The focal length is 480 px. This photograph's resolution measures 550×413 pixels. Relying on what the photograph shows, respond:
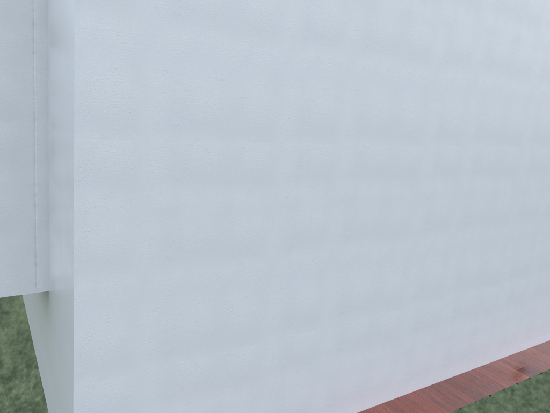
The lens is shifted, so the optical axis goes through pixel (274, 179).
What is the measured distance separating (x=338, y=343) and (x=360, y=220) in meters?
0.67

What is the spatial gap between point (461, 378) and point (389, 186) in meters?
1.52

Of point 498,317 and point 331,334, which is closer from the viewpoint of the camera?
point 331,334

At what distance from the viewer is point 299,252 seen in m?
2.26

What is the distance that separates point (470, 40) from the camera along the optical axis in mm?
2631

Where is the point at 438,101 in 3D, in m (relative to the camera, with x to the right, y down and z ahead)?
(0.88, -0.43, 2.58)

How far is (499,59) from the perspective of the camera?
280 cm

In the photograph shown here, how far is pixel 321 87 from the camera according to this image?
7.08 feet

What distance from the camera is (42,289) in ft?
7.68

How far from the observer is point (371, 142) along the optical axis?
2.37 metres

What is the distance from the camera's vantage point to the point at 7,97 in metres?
2.12

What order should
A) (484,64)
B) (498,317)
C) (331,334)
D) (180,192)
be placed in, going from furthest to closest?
(498,317), (484,64), (331,334), (180,192)

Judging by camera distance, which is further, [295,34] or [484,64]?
[484,64]

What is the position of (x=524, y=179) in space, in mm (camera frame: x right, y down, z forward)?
(1654, 0, 3153)

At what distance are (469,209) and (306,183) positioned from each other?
49.3 inches

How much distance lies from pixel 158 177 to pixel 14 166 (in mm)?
831

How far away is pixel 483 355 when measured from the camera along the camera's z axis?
10.7 feet

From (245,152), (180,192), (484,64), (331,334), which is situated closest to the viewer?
(180,192)

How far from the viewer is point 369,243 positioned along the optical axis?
2491mm

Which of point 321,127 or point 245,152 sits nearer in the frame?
point 245,152

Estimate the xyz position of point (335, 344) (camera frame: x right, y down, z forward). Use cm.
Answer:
(32, 86, 249)

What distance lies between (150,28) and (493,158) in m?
2.21

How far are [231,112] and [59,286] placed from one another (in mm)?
1047
